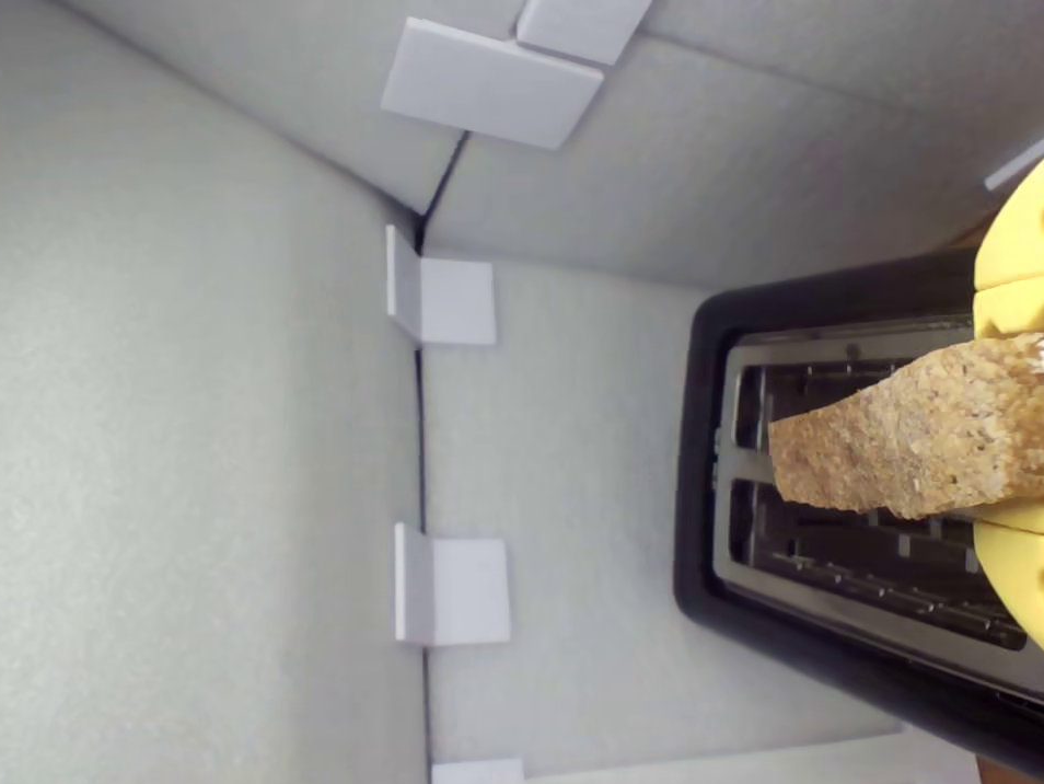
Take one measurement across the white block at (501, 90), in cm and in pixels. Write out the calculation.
True span ≈ 12.2 cm
Endpoints: (394, 62), (582, 111)
Span in the image = √((582 - 394)² + (111 - 62)²) = 194 px
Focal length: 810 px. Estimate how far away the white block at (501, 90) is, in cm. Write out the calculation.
Distance from the camera = focal length · true span / span in the image = 810 · 12.2 / 194 = 50.9 cm
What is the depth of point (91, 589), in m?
0.340
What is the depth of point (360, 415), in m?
0.538
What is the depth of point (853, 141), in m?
0.596
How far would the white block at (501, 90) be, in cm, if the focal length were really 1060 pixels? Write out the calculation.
Distance from the camera = focal length · true span / span in the image = 1060 · 12.2 / 194 = 66.7 cm
